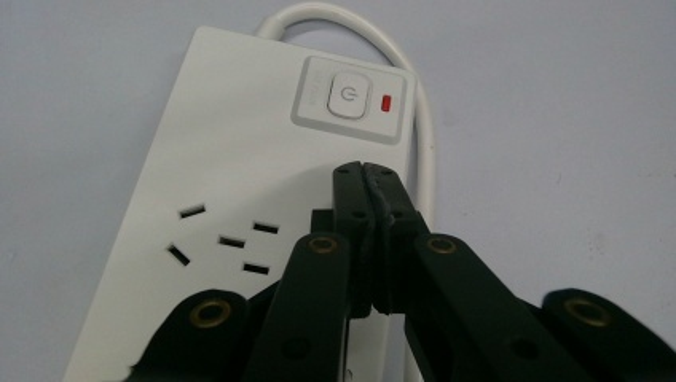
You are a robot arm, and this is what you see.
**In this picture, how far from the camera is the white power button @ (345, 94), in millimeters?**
122

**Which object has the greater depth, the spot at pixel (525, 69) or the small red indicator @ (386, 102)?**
spot at pixel (525, 69)

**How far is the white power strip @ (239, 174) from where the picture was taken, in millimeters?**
112

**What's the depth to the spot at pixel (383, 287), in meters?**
0.079

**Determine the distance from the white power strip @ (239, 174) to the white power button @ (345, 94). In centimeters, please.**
4.6

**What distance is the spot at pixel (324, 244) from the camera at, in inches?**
2.9

